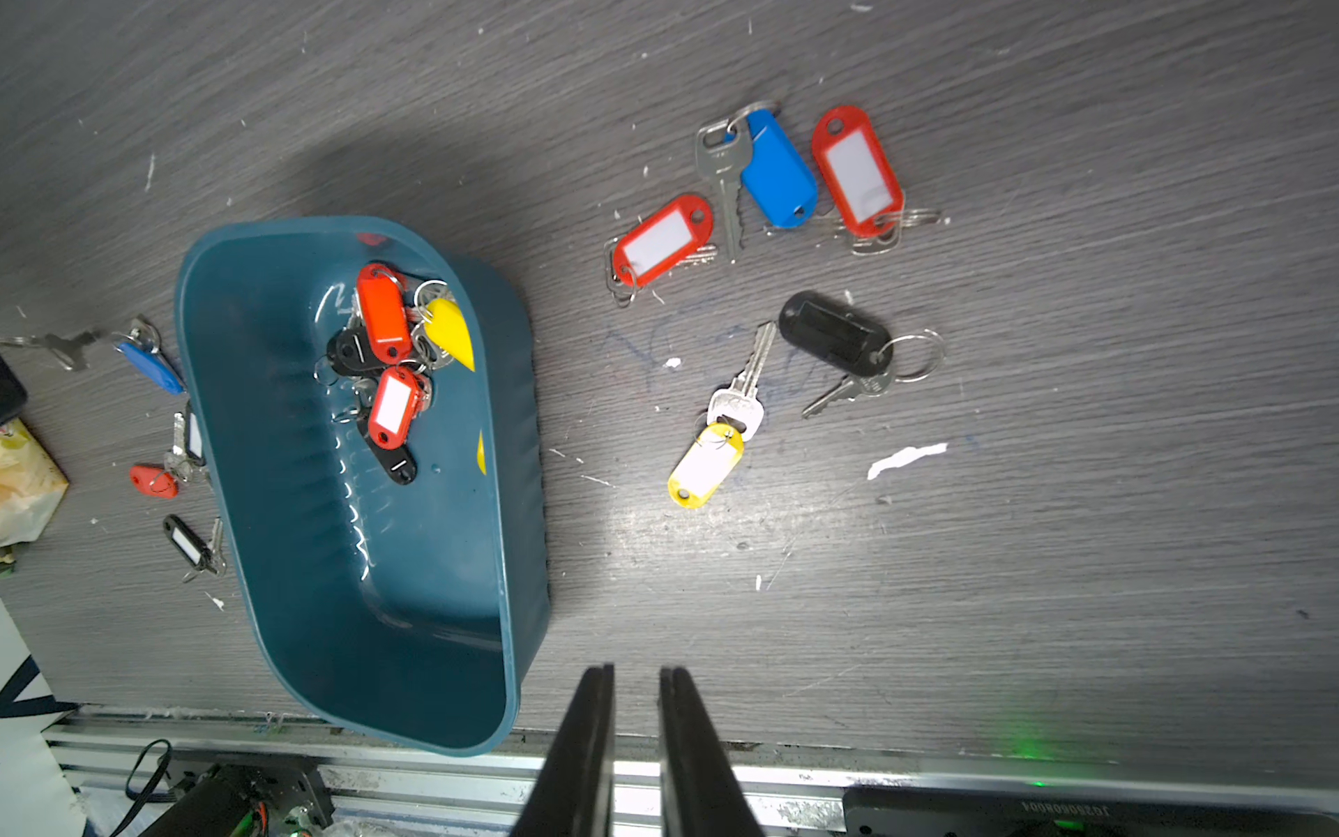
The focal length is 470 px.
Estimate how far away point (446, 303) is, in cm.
24.0
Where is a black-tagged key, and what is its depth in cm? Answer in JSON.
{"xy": [825, 326], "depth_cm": 20.3}
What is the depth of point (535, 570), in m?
0.25
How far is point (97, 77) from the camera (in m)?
0.29
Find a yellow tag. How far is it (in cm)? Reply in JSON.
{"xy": [713, 455], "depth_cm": 23.0}
